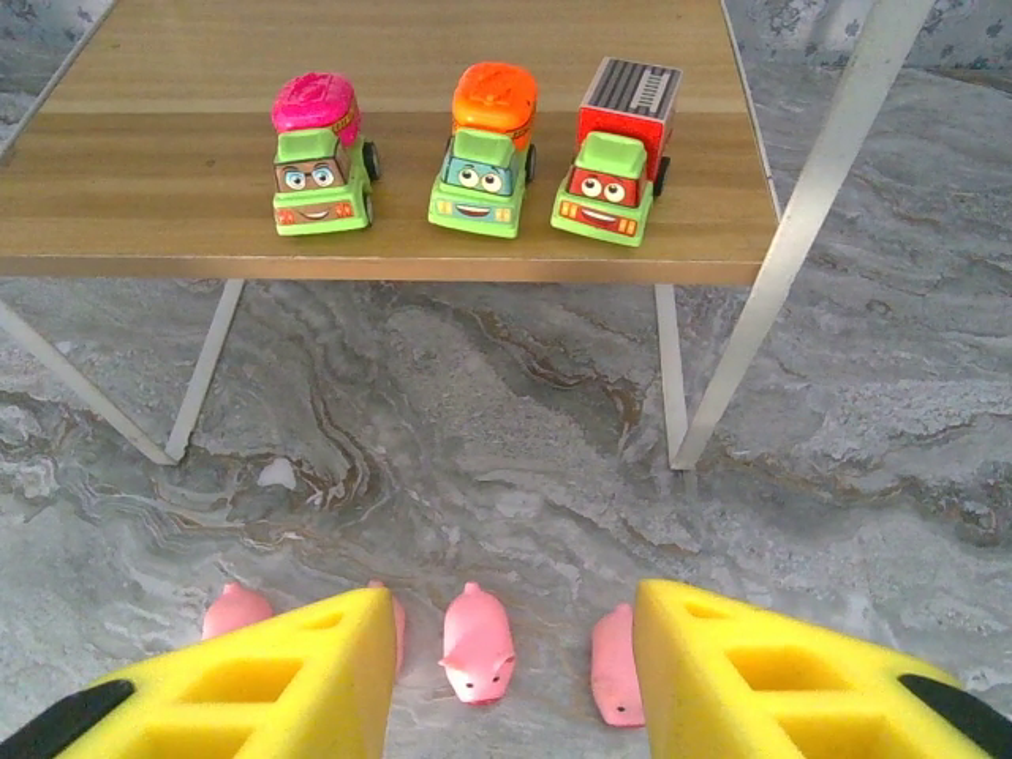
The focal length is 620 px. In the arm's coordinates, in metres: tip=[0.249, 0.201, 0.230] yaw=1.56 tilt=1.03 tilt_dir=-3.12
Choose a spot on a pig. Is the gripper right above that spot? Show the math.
Pig: pixel (479, 657)
Going straight down, the gripper lands at: (545, 728)
Offset right in the image ≈ -0.026 m
Offset up in the image ≈ 0.026 m
Image right, in the arm's axes = (cos(yaw), sin(yaw)) = (cos(1.56), sin(1.56)) = (0.011, 1.000)
Image up, in the arm's axes = (-sin(yaw), cos(yaw)) = (-1.000, 0.011)
Move = offset right × image right + offset up × image up = -0.026 × (0.011, 1.000) + 0.026 × (-1.000, 0.011) = (-0.026, -0.026) m
Goal = tip + move = (0.249, 0.201) + (-0.026, -0.026) = (0.223, 0.175) m
Distance to move = √((-0.026)² + (-0.026)²) = 0.037 m
Lined up (within 0.02 m)? 0.037 ≥ 0.02, so no
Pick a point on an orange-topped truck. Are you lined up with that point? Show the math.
Orange-topped truck: pixel (490, 158)
Going straight down, the gripper lands at: (545, 728)
Offset right in the image ≈ -0.006 m
Offset up in the image ≈ 0.136 m
Image right, in the arm's axes = (cos(yaw), sin(yaw)) = (cos(1.56), sin(1.56)) = (0.011, 1.000)
Image up, in the arm's axes = (-sin(yaw), cos(yaw)) = (-1.000, 0.011)
Move = offset right × image right + offset up × image up = -0.006 × (0.011, 1.000) + 0.136 × (-1.000, 0.011) = (-0.136, -0.005) m
Goal = tip + move = (0.249, 0.201) + (-0.136, -0.005) = (0.113, 0.196) m
Distance to move = √((-0.136)² + (-0.005)²) = 0.136 m
Lined up (within 0.02 m)? 0.136 ≥ 0.02, so no
